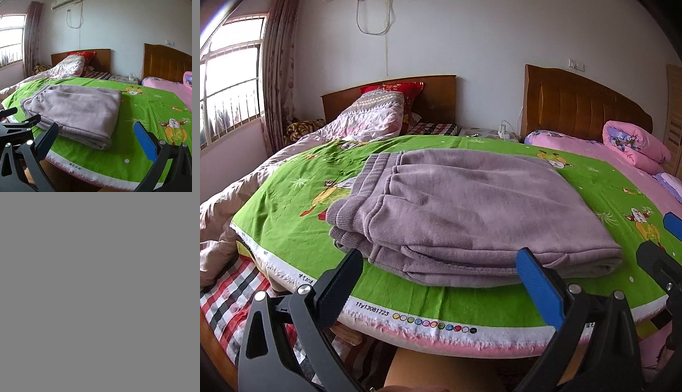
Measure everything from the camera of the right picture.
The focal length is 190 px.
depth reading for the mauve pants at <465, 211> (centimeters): 17.5
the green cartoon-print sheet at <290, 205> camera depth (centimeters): 27.0
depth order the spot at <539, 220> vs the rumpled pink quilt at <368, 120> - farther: rumpled pink quilt at <368, 120>
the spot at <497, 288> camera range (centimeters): 15.3
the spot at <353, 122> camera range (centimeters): 123.2
